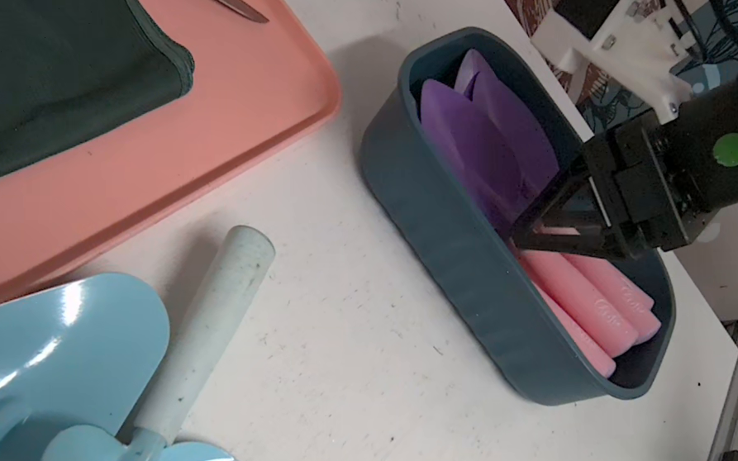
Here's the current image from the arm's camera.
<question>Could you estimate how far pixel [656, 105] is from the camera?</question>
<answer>I'd say 32.0 cm.</answer>
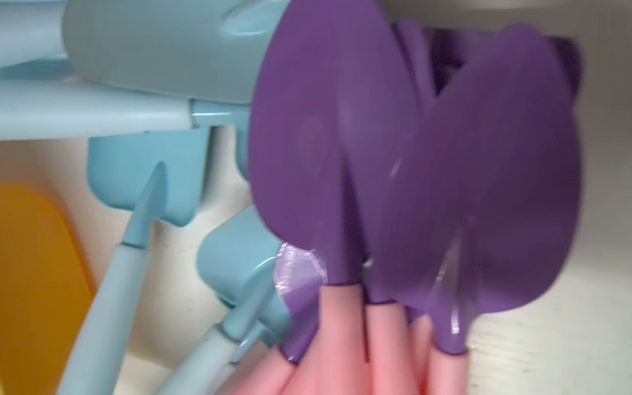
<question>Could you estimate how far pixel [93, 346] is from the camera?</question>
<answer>I'd say 17.9 cm.</answer>
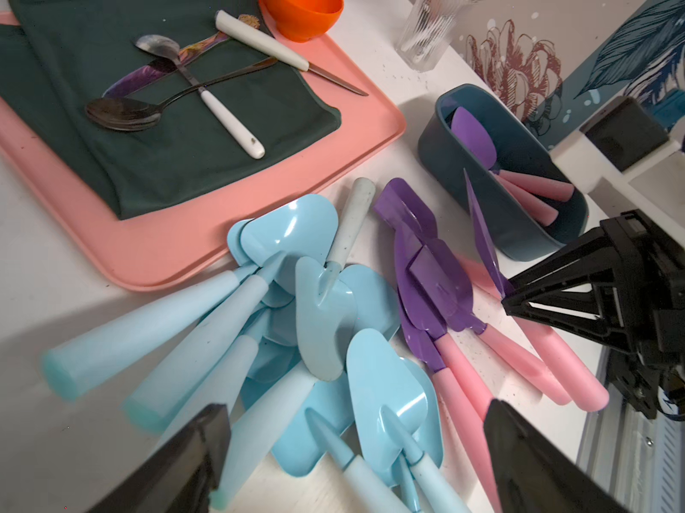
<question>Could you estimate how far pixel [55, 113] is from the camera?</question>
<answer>I'd say 23.5 cm.</answer>
